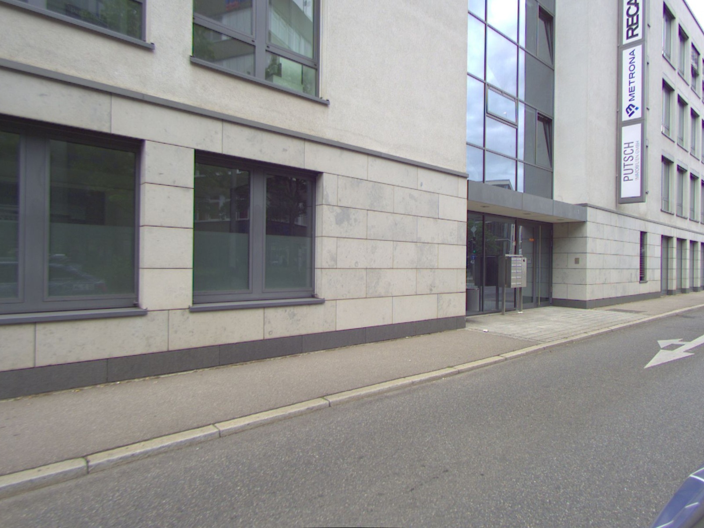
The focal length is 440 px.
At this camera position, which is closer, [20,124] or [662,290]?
[20,124]

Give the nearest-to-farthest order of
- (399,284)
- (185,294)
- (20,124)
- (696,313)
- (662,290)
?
(20,124) < (185,294) < (399,284) < (696,313) < (662,290)

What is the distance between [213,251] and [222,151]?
132 cm

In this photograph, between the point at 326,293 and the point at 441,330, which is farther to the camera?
the point at 441,330

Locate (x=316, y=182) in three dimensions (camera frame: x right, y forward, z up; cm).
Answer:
(-58, 718, 128)

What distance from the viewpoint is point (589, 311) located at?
12.7 meters

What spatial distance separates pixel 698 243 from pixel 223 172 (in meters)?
27.6

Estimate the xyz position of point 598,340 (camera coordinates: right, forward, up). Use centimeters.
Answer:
(492, 872, -147)

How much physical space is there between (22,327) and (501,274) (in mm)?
10882

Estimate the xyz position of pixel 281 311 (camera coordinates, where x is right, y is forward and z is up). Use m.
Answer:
(-1.06, 6.54, -0.68)

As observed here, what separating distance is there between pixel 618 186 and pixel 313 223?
44.6 ft

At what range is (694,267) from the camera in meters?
24.8

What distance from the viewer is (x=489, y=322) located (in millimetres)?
10268

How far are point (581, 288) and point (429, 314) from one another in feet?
26.6

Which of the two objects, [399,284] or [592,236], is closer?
[399,284]

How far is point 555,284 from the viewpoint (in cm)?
1492

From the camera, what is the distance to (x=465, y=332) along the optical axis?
28.9 feet

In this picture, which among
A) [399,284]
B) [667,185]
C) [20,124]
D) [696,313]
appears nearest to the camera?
[20,124]

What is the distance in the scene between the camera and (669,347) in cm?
786

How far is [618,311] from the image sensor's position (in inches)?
504

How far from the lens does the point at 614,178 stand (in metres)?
15.6

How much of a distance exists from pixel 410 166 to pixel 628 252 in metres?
12.4

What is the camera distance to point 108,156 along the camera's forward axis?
6.98 metres
